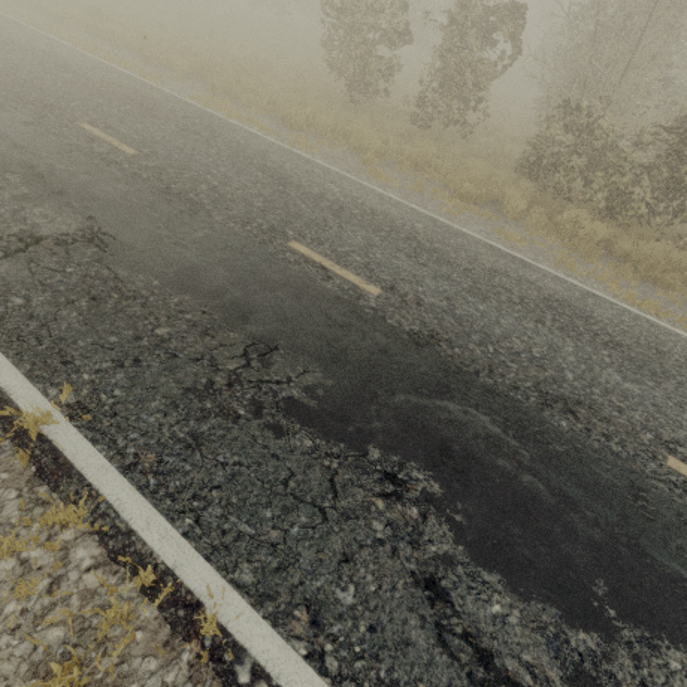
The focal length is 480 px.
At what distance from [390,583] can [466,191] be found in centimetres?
908

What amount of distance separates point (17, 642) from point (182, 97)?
12.0 m

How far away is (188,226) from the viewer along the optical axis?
20.6ft

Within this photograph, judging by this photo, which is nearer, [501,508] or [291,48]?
[501,508]

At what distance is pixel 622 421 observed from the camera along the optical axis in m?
5.06

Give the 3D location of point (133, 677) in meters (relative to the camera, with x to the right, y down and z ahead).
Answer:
(-1.13, 1.78, 2.80)

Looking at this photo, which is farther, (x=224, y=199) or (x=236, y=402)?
(x=224, y=199)

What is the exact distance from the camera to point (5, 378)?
393 centimetres

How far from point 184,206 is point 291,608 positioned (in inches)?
213

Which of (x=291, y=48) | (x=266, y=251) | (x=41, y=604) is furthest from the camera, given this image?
(x=291, y=48)

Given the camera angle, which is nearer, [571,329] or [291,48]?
[571,329]

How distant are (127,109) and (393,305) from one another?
760cm

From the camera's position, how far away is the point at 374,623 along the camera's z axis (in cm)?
311

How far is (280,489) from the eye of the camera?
144 inches

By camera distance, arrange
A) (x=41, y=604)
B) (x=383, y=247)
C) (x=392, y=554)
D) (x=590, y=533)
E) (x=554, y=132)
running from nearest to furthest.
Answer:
(x=41, y=604) < (x=392, y=554) < (x=590, y=533) < (x=383, y=247) < (x=554, y=132)

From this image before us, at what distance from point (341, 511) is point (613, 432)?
9.98 feet

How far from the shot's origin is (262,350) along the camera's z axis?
473cm

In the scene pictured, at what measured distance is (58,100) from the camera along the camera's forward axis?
8.95 metres

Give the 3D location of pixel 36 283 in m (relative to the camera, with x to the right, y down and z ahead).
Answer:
(-3.07, -0.62, 4.82)

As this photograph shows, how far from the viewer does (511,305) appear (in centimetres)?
658

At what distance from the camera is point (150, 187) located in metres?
6.90

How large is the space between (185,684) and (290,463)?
4.73ft

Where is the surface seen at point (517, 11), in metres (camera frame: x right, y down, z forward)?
(4.67, -8.93, 11.92)
